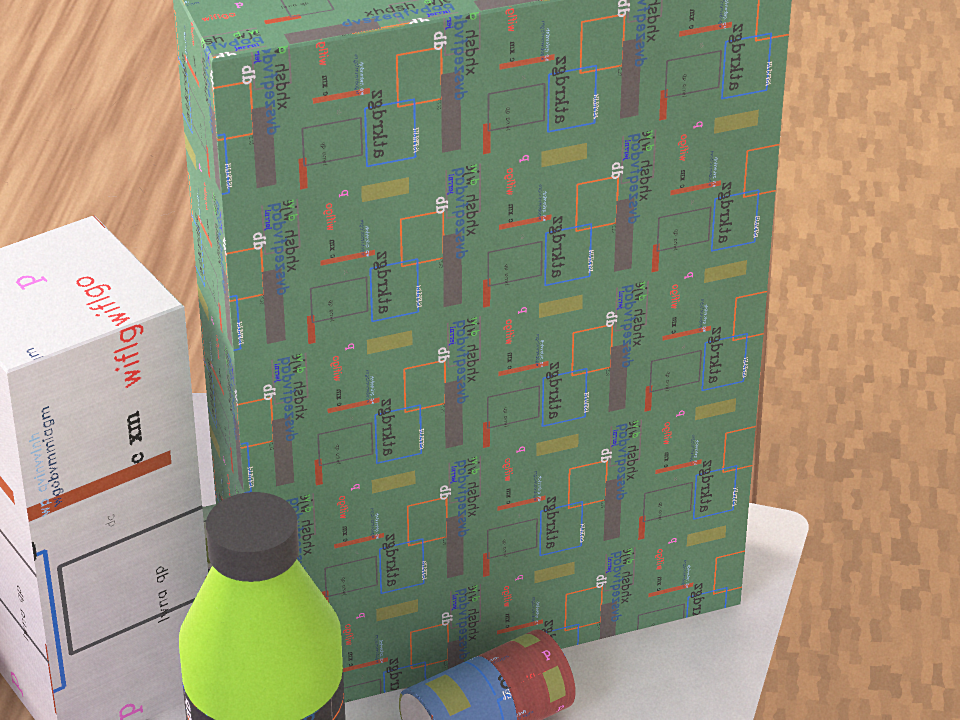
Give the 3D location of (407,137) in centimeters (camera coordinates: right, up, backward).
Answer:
(-2.4, 7.5, -84.7)

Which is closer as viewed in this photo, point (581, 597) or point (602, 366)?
point (602, 366)

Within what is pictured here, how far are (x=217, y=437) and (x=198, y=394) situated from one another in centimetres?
15.2

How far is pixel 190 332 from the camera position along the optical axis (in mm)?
1191

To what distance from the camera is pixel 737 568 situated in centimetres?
102.7

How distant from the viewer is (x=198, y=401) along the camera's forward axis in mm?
1093

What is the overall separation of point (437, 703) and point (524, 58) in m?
0.257

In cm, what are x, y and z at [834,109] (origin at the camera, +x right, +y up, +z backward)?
(41.0, 29.0, -290.9)

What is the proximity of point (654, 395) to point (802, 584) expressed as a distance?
4.418ft

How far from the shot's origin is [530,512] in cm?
96.9

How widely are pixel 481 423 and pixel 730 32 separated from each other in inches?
6.86

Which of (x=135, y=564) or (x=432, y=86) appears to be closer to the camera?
(x=432, y=86)

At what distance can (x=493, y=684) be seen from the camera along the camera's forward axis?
37.83 inches

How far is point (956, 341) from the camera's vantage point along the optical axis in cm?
255.7

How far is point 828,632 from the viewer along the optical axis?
2.220 m

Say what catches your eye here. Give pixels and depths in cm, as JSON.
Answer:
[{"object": "bottle", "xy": [259, 623], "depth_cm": 83.1}]

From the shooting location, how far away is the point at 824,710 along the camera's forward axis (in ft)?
7.034

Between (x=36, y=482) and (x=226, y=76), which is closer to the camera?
(x=226, y=76)
